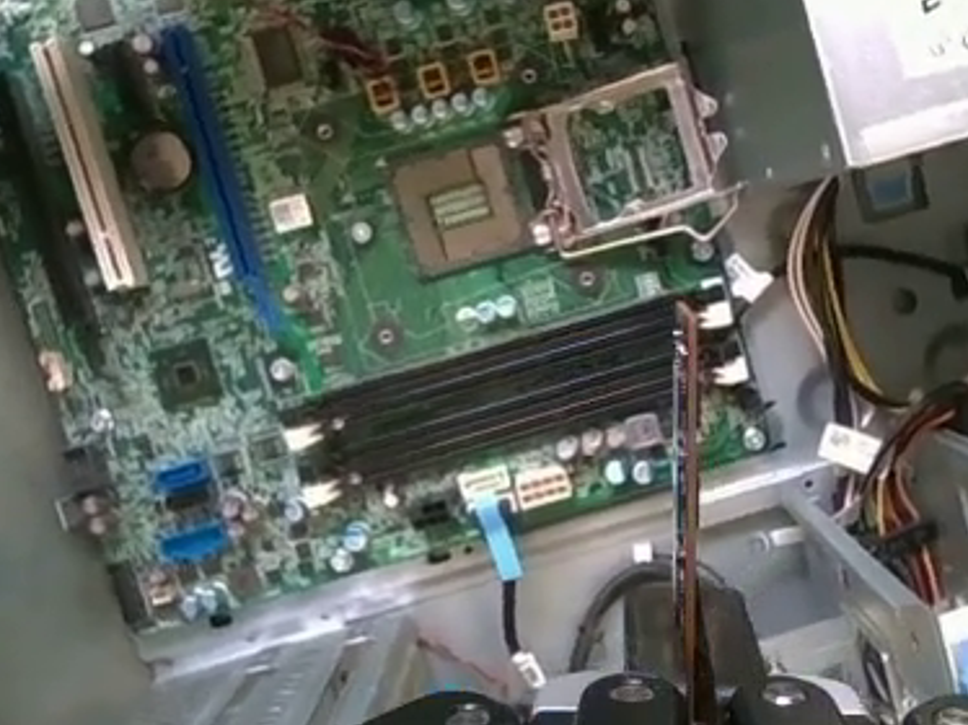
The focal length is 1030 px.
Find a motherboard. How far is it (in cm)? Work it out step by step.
Pixel: (361, 200)
Edges: (26, 312), (707, 122)
Size in pixels = sqrt((707 - 26)^2 + (312 - 122)^2) = 707 px
Actual size ≈ 24.9 cm
Depth = focal length * actual size / size in pixels = 1030 * 24.9 / 707 = 36.3 cm
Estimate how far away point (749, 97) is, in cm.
30.3
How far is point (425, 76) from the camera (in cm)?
35.9
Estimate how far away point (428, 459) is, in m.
0.368
